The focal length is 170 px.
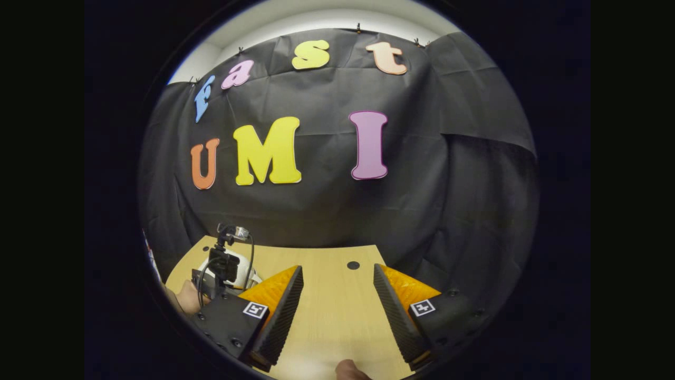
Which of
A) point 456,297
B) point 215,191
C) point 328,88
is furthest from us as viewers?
point 215,191

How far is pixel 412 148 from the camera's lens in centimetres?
68.5

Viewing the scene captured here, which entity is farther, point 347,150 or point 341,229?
point 341,229

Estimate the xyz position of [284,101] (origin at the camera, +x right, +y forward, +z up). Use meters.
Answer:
(-0.240, 0.595, 0.453)

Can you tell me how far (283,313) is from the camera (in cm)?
7.0

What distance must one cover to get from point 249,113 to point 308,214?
1.966 feet

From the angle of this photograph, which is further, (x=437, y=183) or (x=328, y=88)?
(x=437, y=183)

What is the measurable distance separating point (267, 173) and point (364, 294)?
2.161ft

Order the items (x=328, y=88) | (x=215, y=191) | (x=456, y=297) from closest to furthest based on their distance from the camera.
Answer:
(x=456, y=297)
(x=328, y=88)
(x=215, y=191)

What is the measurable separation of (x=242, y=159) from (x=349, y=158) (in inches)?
18.71

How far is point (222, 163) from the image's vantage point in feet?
2.176

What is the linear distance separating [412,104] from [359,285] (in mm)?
903

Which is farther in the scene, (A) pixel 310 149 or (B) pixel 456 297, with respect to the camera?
(A) pixel 310 149

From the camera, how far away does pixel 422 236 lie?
2.643 ft

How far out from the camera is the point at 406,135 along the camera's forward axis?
2.179 feet

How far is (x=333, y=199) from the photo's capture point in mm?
685

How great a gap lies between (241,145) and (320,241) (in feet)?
2.092

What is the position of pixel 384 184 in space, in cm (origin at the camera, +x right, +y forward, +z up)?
(19.6, 69.8, 4.2)

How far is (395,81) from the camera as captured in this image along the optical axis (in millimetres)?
580

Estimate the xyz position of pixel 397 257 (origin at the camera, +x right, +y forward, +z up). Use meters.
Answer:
(0.326, 0.827, -0.413)

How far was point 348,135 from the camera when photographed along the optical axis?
0.616 meters

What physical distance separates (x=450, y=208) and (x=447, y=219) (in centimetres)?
7.8

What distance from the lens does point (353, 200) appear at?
0.699m
